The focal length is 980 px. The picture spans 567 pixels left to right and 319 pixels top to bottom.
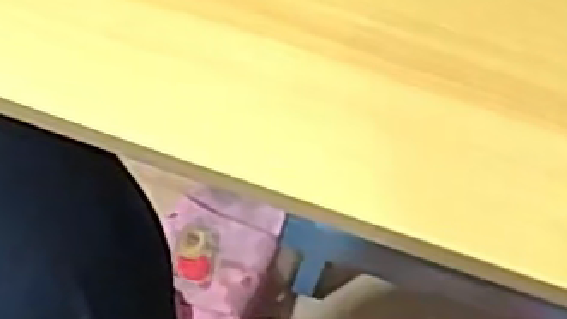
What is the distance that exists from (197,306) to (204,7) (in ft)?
1.53

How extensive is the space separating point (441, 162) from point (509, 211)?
0.080 feet

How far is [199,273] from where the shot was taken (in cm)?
75.8

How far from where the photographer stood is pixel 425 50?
310 millimetres

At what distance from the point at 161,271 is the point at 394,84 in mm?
157

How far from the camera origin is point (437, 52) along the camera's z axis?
310 mm

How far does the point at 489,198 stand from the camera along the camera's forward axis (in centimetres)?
29.9

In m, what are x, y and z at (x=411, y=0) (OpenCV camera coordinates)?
(0.040, -0.050, 0.314)

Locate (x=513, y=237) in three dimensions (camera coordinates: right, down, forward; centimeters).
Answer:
(6.6, 2.2, 29.6)

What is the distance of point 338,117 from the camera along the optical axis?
0.30 metres

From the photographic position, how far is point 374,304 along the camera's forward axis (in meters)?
0.78

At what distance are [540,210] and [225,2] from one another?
0.375ft

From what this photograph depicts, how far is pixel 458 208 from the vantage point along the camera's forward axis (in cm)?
29.6

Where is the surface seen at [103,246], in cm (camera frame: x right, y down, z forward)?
(-6.7, 3.2, 36.1)

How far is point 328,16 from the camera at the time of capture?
12.21 inches

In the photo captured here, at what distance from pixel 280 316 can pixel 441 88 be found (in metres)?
0.49

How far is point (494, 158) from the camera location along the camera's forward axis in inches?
11.94

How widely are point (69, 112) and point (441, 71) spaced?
11.5 centimetres
